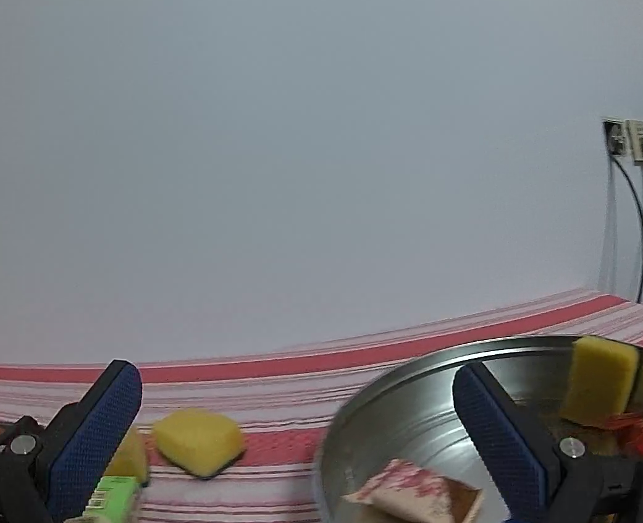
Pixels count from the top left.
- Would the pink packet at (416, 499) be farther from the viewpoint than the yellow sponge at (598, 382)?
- No
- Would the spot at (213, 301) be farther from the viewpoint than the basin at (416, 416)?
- Yes
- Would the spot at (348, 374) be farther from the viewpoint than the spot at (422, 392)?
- Yes
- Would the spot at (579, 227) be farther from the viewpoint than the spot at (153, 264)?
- Yes
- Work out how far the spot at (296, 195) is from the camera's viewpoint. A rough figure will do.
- 0.50m
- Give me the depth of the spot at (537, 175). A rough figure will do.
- 0.55m
